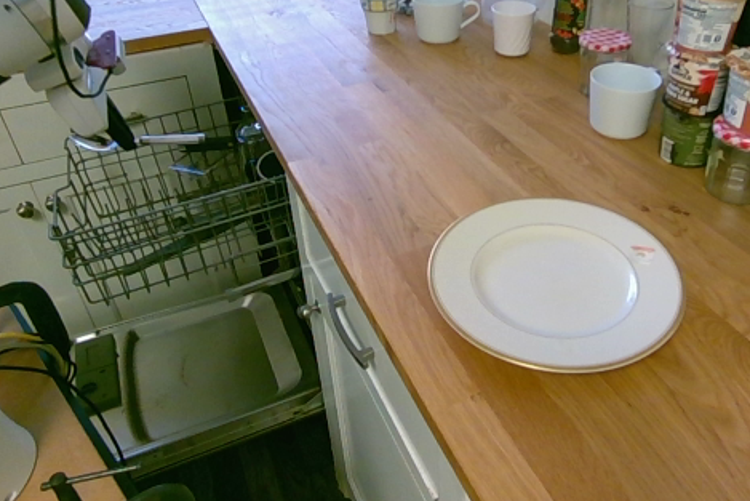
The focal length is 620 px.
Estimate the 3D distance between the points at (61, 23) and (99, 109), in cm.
16.3
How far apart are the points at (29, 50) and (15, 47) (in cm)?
1.6
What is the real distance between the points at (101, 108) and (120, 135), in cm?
10.1
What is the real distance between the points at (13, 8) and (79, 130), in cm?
19.3
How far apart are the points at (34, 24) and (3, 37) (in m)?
0.033
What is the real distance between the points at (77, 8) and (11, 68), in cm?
10.1
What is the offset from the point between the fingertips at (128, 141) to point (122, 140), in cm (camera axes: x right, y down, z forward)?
-0.1, -0.2, -1.8
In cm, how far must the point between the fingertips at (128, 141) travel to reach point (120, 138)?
2.2
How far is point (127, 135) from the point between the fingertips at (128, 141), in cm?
2.4
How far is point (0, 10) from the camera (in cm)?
69.2
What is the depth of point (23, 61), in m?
0.730
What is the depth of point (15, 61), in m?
0.720
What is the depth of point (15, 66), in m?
0.727
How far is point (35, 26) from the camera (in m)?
0.712
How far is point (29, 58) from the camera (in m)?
0.733
